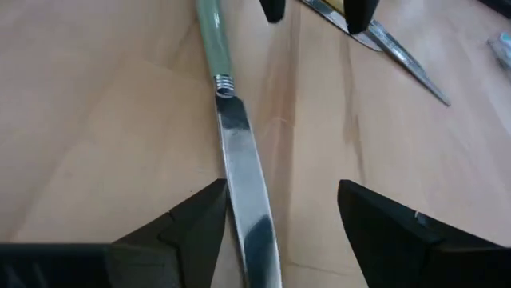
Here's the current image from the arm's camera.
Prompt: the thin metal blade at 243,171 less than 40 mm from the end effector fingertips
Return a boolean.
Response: True

